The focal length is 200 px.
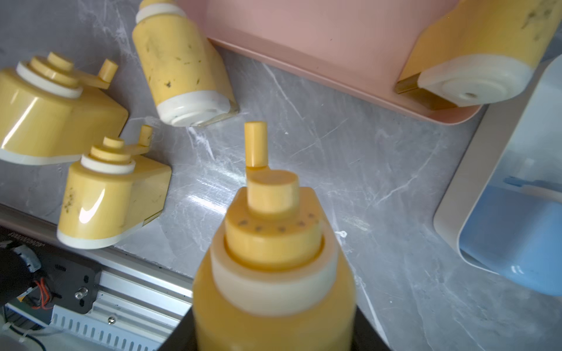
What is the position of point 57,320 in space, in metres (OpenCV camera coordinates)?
(-0.291, 0.187, 0.264)

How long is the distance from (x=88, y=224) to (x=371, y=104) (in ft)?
0.895

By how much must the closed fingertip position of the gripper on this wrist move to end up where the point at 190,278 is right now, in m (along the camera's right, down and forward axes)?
(-0.110, 0.078, 0.160)

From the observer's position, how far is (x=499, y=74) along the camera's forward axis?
0.120 metres

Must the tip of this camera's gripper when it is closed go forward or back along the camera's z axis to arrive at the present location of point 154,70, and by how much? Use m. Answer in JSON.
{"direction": "forward", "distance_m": 0.034}

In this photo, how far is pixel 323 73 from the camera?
203 mm

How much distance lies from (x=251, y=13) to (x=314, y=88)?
0.305ft

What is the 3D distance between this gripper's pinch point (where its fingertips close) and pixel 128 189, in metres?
0.146

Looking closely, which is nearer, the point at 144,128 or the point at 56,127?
the point at 56,127

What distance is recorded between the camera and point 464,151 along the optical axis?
21.1 centimetres

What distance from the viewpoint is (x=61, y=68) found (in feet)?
0.499

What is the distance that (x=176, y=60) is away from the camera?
129 millimetres

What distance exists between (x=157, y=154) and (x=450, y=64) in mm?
278

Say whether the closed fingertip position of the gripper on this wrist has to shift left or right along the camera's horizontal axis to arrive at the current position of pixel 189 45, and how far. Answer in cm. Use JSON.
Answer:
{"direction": "left", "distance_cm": 5.8}

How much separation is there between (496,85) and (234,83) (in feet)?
0.676

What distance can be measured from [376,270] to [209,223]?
0.684 ft

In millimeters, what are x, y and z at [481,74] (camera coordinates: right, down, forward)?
(130, -57, 124)

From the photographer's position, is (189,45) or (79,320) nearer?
(189,45)

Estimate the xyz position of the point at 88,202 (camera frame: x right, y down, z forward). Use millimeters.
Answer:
(-141, 22, 149)

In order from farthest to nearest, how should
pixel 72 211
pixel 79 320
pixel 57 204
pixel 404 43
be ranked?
pixel 79 320
pixel 57 204
pixel 404 43
pixel 72 211

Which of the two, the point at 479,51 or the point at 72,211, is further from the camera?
the point at 72,211

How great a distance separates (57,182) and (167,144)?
5.89 inches

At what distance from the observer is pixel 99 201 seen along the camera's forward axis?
0.152 metres

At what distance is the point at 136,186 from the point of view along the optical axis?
17.3 cm

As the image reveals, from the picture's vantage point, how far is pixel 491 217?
167mm

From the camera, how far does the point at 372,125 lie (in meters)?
0.210

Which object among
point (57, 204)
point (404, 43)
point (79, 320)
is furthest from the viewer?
point (79, 320)
